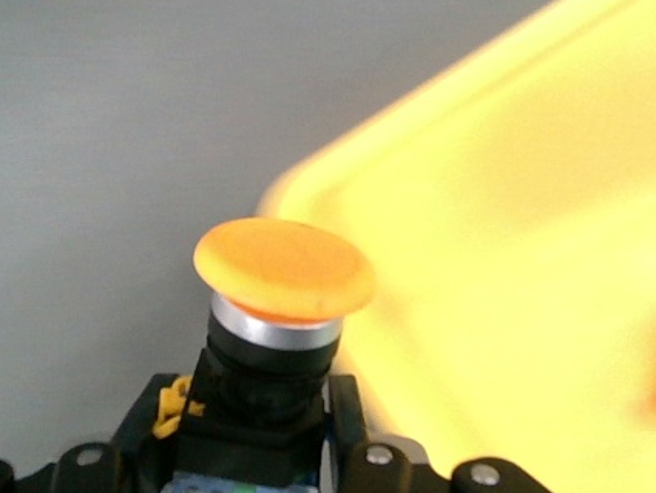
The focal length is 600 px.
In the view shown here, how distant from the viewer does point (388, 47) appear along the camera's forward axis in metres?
0.271

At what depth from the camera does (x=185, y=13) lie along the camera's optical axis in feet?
0.854

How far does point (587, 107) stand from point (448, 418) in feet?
0.569

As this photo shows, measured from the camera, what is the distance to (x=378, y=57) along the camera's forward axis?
0.894 ft

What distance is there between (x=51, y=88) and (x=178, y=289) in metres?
0.116

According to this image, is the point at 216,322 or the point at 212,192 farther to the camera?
the point at 212,192

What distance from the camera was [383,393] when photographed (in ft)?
0.977

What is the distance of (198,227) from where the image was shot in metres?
0.295

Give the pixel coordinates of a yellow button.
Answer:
(283,272)

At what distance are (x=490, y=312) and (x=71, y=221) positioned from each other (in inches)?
8.55

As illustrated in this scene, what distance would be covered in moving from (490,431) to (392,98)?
0.191m

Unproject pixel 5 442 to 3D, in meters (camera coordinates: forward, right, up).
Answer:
(0.329, -0.182, -0.111)

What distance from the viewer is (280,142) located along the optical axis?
0.283 meters

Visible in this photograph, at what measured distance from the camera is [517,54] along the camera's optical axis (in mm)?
243

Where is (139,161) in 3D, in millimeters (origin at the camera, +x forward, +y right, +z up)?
(281, -91, 41)

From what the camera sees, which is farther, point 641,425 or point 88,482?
point 641,425

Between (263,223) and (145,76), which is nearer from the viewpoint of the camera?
(263,223)

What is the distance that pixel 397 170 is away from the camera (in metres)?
0.286
